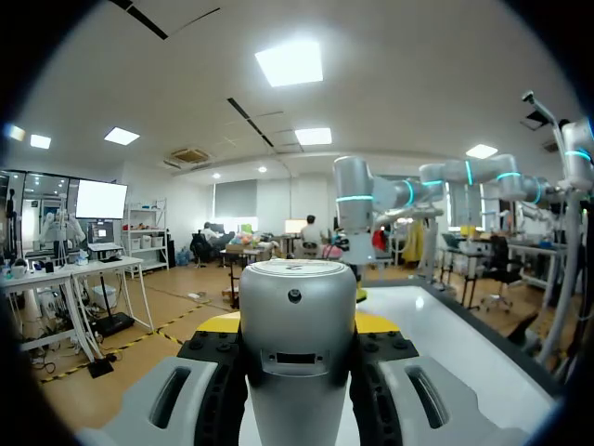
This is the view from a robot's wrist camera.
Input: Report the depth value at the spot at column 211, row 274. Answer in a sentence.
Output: The spot at column 211, row 274 sits about 3.80 metres away.
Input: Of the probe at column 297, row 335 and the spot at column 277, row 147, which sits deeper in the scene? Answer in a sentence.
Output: It's the spot at column 277, row 147.
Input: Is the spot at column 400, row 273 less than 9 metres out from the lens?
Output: Yes
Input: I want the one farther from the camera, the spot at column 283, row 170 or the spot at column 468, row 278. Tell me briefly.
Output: The spot at column 283, row 170, I'd say.
